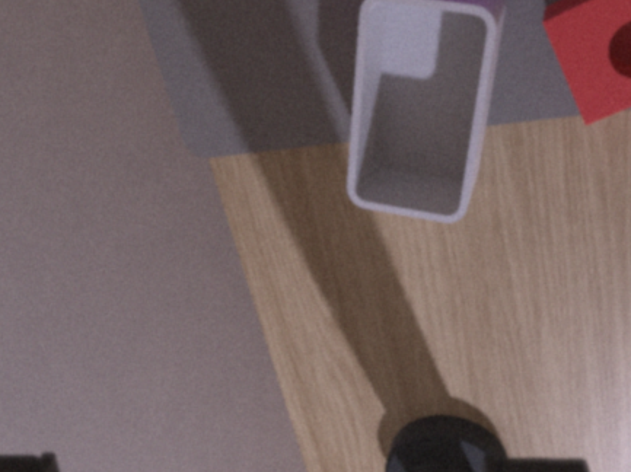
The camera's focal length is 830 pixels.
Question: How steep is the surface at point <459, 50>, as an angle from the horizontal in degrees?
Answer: 0

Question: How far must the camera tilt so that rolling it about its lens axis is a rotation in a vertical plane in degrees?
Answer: 58

